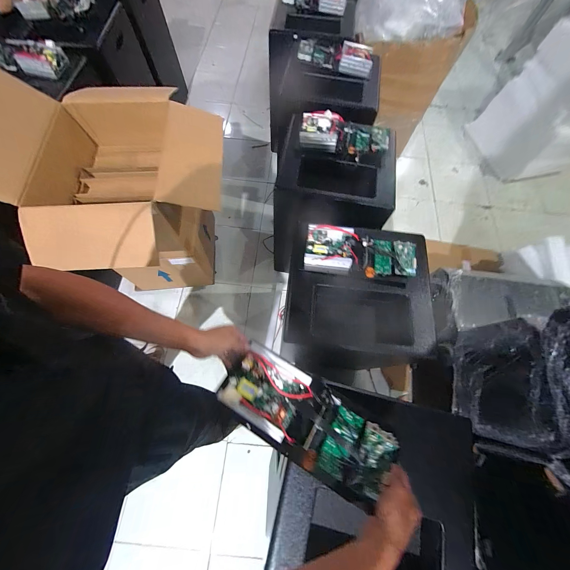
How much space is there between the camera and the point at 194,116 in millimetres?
918

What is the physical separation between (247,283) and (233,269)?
0.132 meters

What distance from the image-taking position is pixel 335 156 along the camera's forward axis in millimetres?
893

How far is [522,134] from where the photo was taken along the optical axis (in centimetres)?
156.0

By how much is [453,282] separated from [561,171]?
1455 mm

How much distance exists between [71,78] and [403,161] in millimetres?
1920

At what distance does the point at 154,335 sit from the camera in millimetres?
410

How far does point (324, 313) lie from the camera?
747 millimetres

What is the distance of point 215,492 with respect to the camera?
3.703 feet

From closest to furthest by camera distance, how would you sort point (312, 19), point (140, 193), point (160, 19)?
point (140, 193) < point (312, 19) < point (160, 19)

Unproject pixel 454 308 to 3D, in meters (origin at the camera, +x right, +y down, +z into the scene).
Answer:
(0.757, 0.107, 1.086)

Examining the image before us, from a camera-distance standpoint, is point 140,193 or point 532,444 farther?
point 140,193

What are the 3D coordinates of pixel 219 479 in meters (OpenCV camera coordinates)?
(-0.315, 0.931, 1.162)

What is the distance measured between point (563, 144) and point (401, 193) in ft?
2.889

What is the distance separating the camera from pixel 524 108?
5.056 feet

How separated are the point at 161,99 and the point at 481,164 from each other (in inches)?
81.23

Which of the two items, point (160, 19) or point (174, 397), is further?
point (160, 19)

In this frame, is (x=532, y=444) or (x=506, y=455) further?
(x=506, y=455)

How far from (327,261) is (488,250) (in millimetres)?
1444

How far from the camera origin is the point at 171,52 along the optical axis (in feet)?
5.156

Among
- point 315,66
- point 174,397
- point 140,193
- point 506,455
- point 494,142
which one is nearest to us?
point 174,397

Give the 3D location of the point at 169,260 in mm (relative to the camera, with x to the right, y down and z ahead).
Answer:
(-486, -104, 1026)

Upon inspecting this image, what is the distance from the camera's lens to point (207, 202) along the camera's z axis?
758 millimetres
